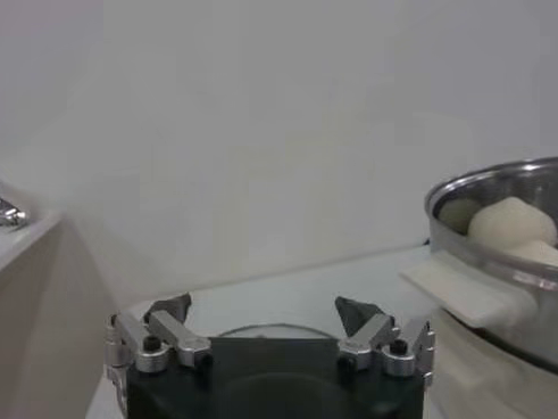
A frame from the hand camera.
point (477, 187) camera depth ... 42.0 centimeters
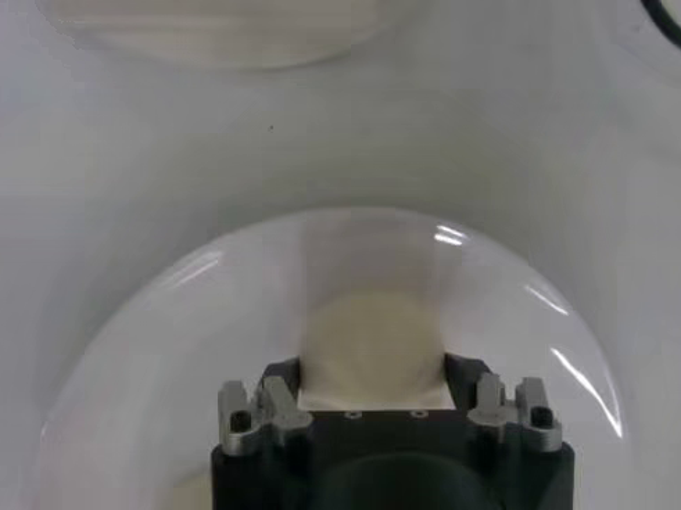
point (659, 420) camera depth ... 28.4 centimeters
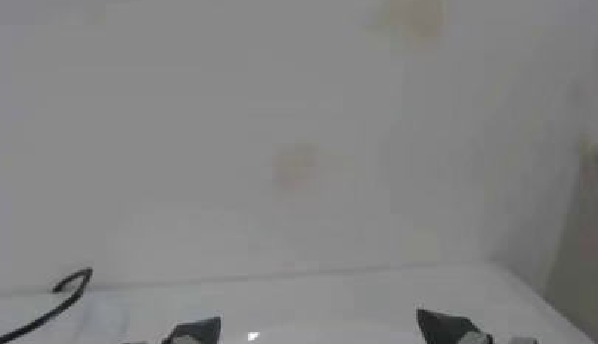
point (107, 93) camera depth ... 57.6 centimeters
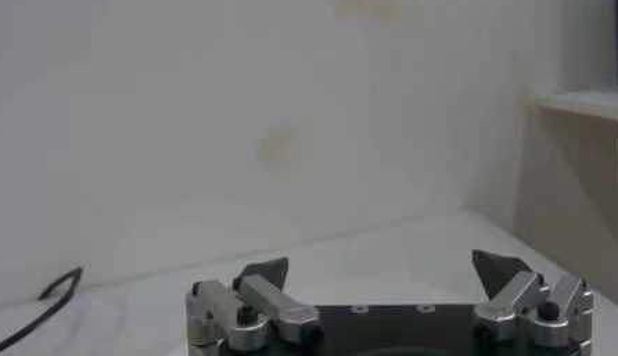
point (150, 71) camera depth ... 57.0 centimeters
